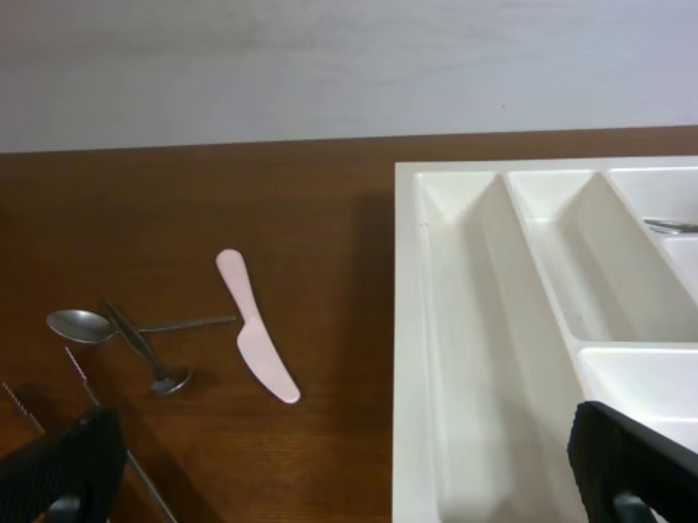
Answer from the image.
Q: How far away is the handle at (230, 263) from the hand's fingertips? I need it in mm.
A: That's about 325 millimeters.
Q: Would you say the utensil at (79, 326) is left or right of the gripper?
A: Left!
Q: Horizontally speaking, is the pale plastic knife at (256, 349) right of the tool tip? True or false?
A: false
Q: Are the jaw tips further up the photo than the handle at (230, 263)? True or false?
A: False.
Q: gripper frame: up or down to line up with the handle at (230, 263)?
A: In the gripper's own frame, pointing straight at the handle at (230, 263) requires the gripper to move down.
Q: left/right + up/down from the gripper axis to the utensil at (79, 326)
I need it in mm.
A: To line the gripper up with the utensil at (79, 326) in its own frame, it should move 202 millimeters to the left and 123 millimeters down.
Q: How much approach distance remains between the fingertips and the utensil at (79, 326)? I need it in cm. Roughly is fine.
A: Looks like 22 centimeters.
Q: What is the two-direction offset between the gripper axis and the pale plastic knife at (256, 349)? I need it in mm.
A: It's 65 millimeters to the left and 123 millimeters down.
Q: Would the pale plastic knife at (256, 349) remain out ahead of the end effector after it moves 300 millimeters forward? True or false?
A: false
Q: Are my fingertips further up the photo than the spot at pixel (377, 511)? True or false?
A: True.
